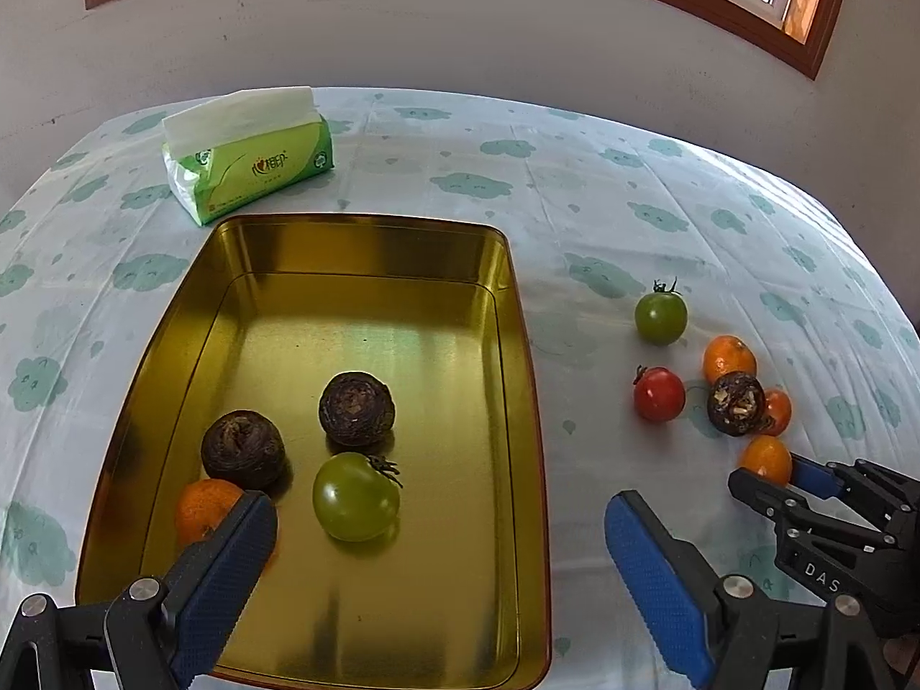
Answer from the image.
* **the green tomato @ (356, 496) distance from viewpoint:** 16.8cm
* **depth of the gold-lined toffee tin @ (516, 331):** 21.2cm
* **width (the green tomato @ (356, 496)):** 3.6cm
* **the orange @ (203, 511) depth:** 15.0cm
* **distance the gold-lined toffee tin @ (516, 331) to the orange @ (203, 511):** 16.2cm
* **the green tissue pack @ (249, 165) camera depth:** 29.9cm
